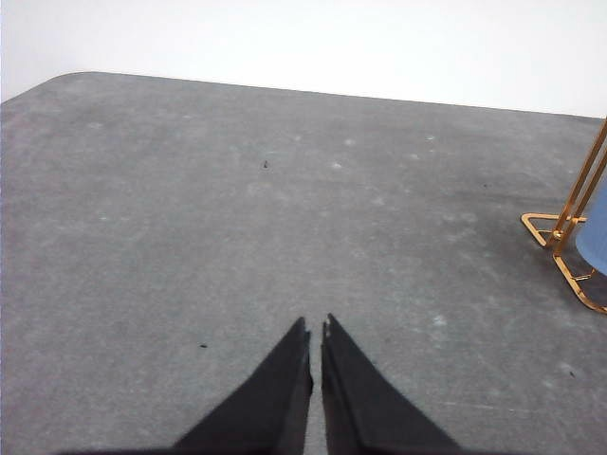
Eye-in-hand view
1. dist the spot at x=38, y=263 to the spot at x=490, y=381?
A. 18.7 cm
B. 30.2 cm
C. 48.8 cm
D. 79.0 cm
B
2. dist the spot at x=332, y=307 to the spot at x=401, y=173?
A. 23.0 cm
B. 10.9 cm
A
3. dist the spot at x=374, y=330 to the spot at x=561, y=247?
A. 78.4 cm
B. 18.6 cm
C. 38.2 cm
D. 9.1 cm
B
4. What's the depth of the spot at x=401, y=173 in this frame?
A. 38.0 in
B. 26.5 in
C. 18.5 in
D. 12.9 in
C
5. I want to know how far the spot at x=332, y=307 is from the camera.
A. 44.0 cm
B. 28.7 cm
B
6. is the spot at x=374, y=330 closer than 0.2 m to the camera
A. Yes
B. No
B
